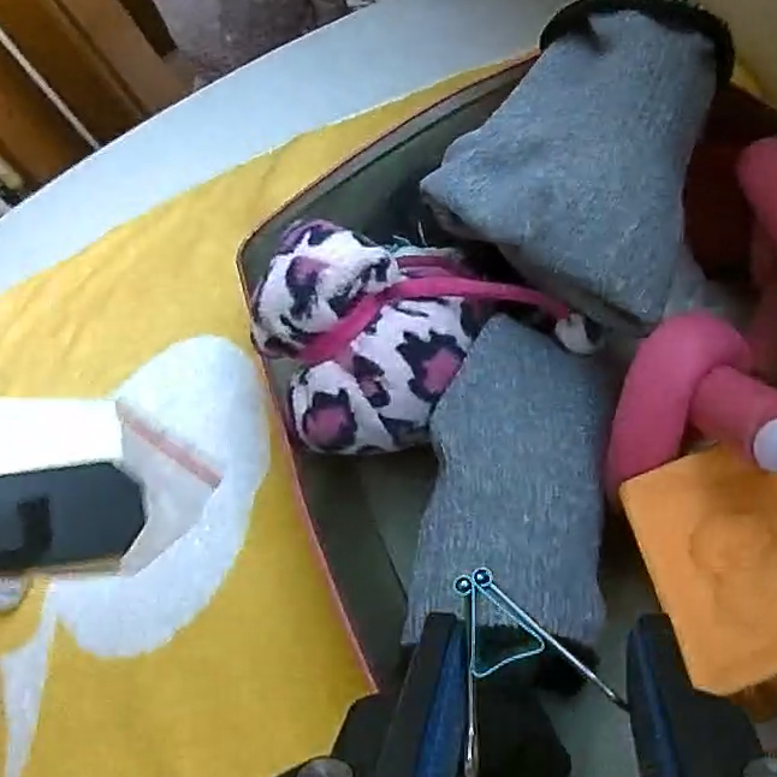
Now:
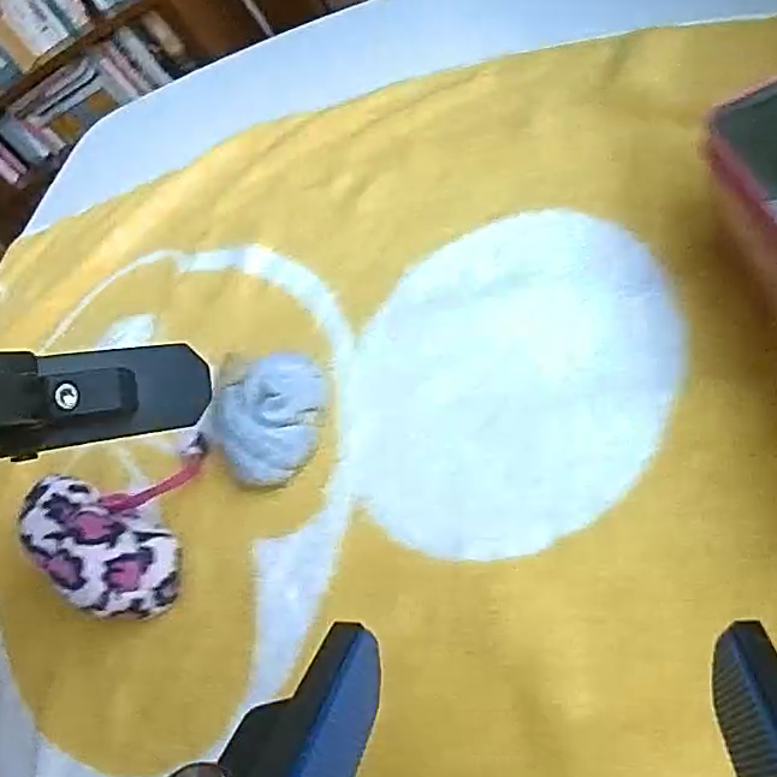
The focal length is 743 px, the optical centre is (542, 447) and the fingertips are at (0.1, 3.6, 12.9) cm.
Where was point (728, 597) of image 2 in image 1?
[283, 673]
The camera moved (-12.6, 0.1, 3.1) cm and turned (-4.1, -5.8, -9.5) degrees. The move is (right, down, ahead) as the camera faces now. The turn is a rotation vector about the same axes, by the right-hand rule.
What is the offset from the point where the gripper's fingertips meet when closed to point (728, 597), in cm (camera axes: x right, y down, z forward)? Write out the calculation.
Match in image 1: (283, 673)
Lens distortion: too large to triangulate
Depth by eye ≈ 21.0 cm
Right of the camera ≈ 5.5 cm
Down from the camera ≈ 4.4 cm
Offset = (right, down, depth) - fingertips = (5.5, 4.4, 21.0) - (0.1, 3.6, 12.9) = (5.4, 0.8, 8.1) cm
Between the fingers? no
